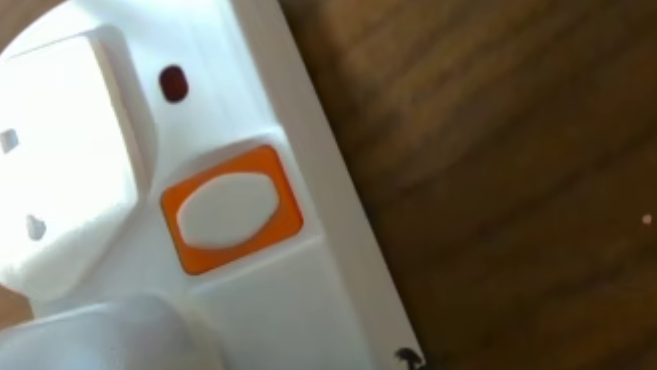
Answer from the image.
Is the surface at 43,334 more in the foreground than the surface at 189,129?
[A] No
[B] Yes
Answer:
B
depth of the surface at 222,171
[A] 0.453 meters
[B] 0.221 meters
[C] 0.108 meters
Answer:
C
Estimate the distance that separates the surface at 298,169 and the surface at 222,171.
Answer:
0.013 meters.
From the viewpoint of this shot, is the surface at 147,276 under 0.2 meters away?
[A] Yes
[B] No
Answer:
A
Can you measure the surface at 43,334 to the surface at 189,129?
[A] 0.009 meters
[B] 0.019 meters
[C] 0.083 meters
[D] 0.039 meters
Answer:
D
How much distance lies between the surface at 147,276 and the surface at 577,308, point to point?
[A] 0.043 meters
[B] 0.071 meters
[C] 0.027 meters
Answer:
B
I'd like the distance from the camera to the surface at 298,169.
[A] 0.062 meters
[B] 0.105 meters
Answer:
B
